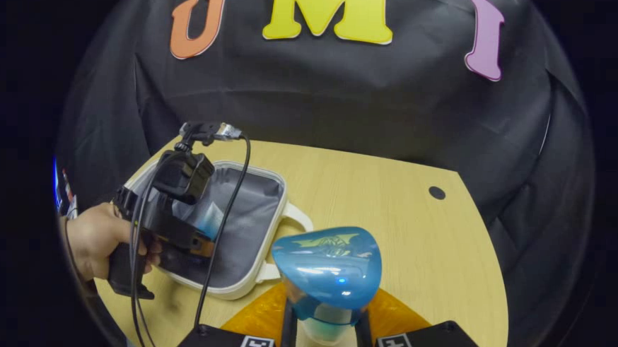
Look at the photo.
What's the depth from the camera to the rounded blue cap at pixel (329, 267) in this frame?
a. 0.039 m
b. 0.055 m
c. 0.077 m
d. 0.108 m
c
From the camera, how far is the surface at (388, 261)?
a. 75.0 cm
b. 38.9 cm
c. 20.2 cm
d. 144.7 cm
b
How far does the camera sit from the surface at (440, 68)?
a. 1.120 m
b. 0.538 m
b
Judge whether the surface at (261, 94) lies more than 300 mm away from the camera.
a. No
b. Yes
b
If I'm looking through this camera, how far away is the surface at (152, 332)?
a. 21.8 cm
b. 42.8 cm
a
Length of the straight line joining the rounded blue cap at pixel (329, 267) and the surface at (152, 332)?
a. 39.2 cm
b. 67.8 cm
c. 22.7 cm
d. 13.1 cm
a
